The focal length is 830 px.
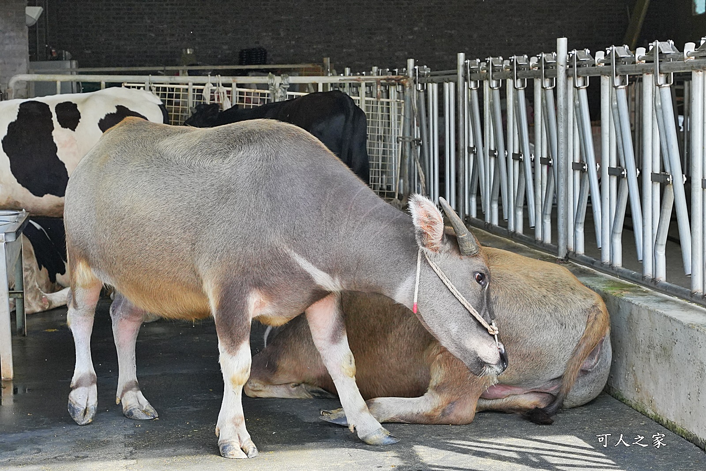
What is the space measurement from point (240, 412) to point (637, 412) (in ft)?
6.57

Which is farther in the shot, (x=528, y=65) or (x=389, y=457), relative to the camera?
(x=528, y=65)

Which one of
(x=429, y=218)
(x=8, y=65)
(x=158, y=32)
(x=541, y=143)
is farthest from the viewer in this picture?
(x=158, y=32)

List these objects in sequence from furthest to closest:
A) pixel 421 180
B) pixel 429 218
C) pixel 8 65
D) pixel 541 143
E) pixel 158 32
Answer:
pixel 158 32, pixel 8 65, pixel 421 180, pixel 541 143, pixel 429 218

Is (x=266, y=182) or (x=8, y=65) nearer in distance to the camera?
(x=266, y=182)

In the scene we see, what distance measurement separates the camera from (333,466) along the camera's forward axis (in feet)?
11.6

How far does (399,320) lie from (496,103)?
238 cm

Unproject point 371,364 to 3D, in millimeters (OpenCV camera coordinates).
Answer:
(97, 688, 4406)

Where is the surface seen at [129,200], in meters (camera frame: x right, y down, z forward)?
(-1.08, -0.17, 3.99)

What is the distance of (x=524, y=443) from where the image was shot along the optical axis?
379 centimetres

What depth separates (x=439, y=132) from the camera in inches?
563

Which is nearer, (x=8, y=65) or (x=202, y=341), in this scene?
(x=202, y=341)

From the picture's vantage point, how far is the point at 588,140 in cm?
489

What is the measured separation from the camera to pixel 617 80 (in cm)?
455

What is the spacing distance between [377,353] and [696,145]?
189 cm

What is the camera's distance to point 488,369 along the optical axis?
3.44m

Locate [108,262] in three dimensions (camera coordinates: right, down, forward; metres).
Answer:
(-1.20, 0.13, 4.07)

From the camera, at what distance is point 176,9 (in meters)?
19.8

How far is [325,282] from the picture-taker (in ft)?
11.9

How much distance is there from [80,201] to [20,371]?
1473 millimetres

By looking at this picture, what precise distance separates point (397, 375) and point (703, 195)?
1.74m

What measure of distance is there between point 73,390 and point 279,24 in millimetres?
16973

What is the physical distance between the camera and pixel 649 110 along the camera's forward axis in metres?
4.29
